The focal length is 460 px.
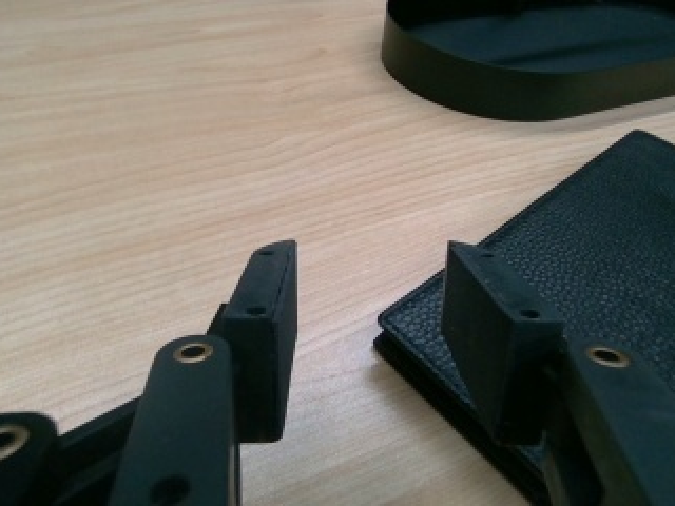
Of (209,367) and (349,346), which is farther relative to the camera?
(349,346)

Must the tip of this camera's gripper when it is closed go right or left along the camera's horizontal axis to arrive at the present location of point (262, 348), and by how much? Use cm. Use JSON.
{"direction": "left", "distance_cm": 2.0}

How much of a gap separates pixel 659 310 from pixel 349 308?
109 millimetres

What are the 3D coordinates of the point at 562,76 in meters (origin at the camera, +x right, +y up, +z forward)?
(0.122, 0.096, 0.250)

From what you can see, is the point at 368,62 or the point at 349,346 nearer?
the point at 349,346

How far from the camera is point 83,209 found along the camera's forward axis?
7.59 inches

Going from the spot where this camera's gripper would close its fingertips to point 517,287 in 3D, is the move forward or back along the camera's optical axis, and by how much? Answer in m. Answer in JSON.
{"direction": "back", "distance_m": 0.030}

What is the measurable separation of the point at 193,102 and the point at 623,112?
0.261 meters

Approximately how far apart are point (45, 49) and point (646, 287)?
0.358 meters

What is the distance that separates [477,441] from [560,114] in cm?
21.1

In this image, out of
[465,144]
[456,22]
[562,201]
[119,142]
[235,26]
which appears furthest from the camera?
[456,22]

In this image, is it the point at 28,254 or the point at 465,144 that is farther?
the point at 465,144

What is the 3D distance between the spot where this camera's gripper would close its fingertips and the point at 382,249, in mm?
79

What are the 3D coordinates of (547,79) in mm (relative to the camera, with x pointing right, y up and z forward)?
(113, 94, 249)

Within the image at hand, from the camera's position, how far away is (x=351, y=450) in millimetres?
134

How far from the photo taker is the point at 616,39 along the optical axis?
0.367 meters

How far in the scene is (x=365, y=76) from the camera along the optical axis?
29.3 centimetres

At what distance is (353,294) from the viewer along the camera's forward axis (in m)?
0.173

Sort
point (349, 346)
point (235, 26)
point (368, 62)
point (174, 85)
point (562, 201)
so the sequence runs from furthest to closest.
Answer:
point (235, 26) > point (368, 62) > point (174, 85) > point (562, 201) > point (349, 346)

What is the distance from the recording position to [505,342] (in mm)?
75

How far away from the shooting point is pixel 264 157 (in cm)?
22.7

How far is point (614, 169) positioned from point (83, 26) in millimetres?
349

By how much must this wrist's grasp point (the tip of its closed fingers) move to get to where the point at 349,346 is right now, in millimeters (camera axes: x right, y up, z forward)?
(-4, -26, 45)

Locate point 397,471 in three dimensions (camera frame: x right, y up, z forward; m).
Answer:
(0.017, -0.063, 0.131)

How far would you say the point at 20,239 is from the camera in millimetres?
179

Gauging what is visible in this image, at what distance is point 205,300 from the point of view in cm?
16.6
